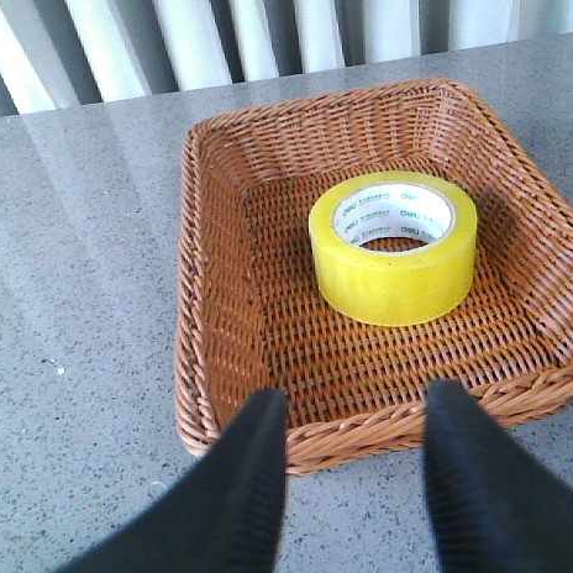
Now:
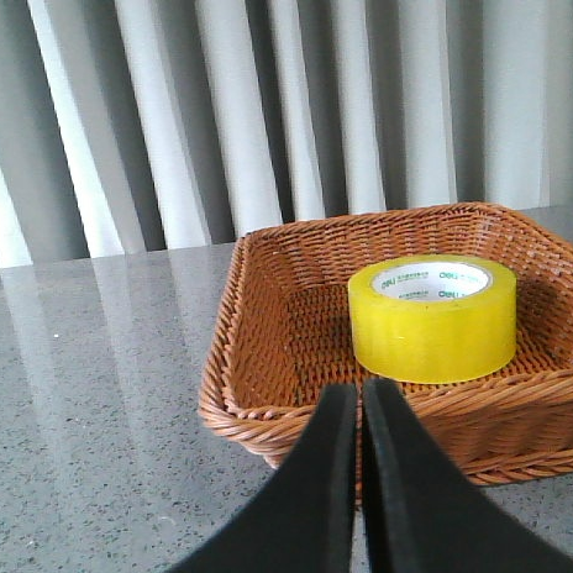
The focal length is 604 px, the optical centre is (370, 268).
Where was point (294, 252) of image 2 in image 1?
[247, 143]
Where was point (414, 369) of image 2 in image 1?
[376, 314]
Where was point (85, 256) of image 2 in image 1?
[13, 112]
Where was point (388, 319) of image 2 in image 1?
[351, 271]
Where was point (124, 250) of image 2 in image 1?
[54, 103]
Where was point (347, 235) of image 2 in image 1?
[303, 121]
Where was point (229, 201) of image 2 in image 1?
[163, 42]
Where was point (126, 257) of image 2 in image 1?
[59, 114]
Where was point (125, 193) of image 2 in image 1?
[42, 39]
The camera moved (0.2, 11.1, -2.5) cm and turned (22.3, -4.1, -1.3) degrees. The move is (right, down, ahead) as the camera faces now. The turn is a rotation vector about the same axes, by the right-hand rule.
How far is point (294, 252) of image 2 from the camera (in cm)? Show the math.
Same point in image 1: (247, 143)
Lens distortion: small
With the camera's turn undone = (247, 143) rotated by (-22.3, 4.1, 1.3) degrees = (293, 379)
Disparity in y = 379 - 252 = 127 px
Pixels from centre = 379 - 268 = 111 px
Depth = (focal length * move down - pixels from centre * move ahead) / disparity = (604 * 11.1 - 111 * (-2.5)) / 127 = (6704.4 - (-277.5)) / 127 = 6981.9 / 127 = 55.0 cm
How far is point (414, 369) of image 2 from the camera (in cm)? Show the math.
Same point in image 1: (376, 314)
Lens distortion: small
With the camera's turn undone = (376, 314) rotated by (-22.3, 4.1, 1.3) degrees = (419, 573)
Disparity in y = 573 - 369 = 204 px
Pixels from centre = 573 - 268 = 305 px
Depth = (focal length * move down - pixels from centre * move ahead) / disparity = (604 * 11.1 - 305 * (-2.5)) / 204 = (6704.4 - (-762.5)) / 204 = 7466.9 / 204 = 36.6 cm
